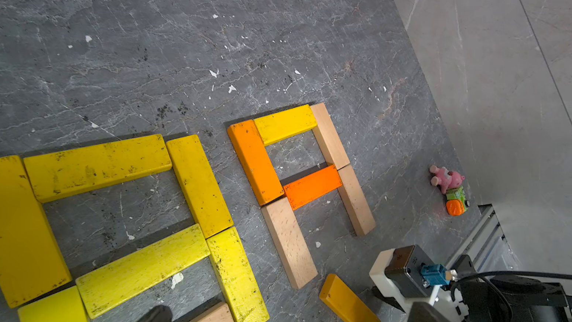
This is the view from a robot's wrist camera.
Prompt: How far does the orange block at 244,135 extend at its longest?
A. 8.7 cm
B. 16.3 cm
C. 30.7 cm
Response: A

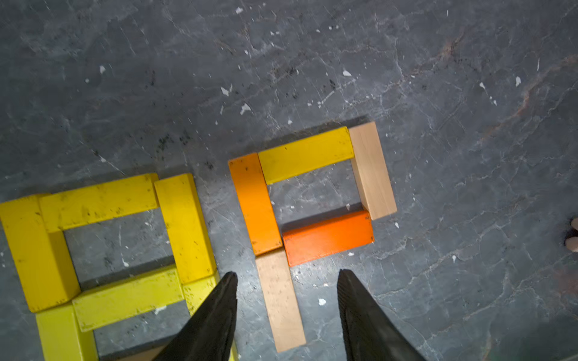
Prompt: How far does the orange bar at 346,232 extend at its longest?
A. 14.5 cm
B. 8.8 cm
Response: B

